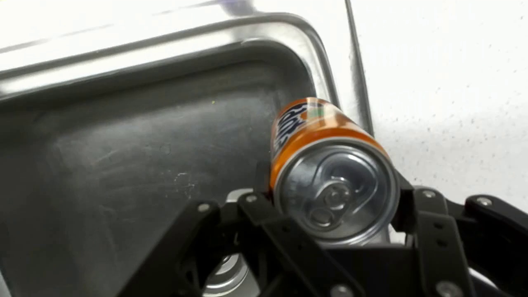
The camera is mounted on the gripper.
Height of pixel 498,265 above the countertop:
205 mm
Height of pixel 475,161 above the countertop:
0 mm
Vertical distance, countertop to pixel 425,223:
215 mm
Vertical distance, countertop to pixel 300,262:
231 mm
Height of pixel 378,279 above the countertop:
230 mm
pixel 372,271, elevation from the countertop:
227 mm
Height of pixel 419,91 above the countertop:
0 mm
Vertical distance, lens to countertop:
302 mm
